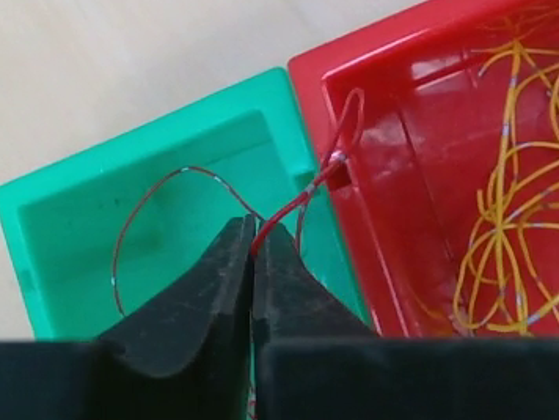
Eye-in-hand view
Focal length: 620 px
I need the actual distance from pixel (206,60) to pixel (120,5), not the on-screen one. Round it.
0.05 m or so.

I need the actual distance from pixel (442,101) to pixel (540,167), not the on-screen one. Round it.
0.04 m or so.

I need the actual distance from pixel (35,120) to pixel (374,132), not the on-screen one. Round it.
0.18 m or so.

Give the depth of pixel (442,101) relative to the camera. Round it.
0.23 m.

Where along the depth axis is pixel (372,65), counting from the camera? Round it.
Close to 0.16 m.

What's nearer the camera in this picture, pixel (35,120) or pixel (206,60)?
Pixel (206,60) is nearer the lens.

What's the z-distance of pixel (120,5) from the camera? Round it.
About 0.28 m.

